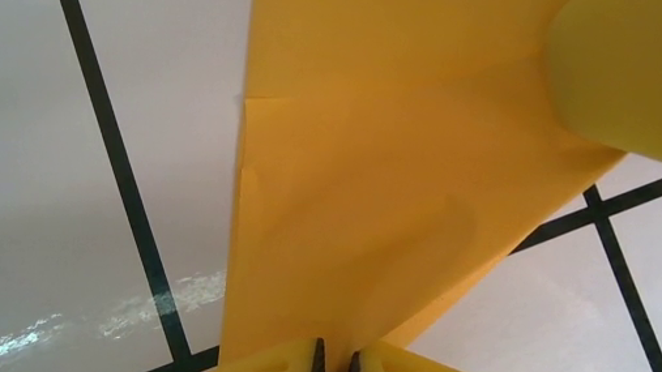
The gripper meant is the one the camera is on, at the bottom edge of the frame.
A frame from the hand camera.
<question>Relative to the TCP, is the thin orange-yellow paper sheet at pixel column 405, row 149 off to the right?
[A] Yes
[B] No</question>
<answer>A</answer>
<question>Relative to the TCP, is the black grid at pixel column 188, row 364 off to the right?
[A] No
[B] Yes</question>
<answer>A</answer>
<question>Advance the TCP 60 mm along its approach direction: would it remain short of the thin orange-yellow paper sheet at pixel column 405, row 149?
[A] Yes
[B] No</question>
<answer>B</answer>
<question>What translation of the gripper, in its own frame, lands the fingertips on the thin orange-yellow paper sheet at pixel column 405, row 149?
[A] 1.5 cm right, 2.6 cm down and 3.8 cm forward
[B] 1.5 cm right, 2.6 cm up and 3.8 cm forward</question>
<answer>B</answer>
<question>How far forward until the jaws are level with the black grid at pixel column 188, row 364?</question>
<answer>1.1 cm</answer>
